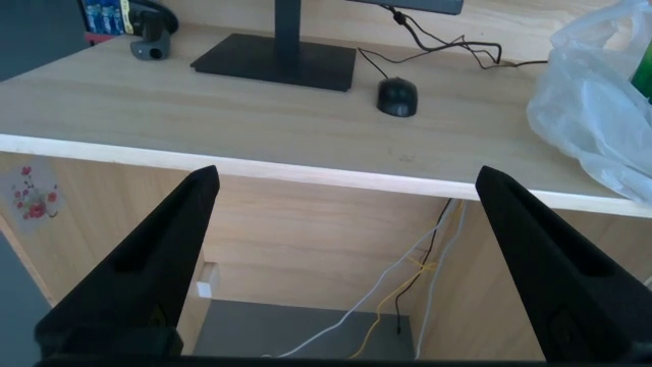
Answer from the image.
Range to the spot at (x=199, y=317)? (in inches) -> 40.9 in
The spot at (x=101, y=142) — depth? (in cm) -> 29.5 cm
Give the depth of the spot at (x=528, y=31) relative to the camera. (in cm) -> 66.6 cm
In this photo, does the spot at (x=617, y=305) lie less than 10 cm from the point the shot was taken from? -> Yes
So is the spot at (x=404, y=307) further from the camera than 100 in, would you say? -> No
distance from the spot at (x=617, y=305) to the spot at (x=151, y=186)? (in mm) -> 694 mm
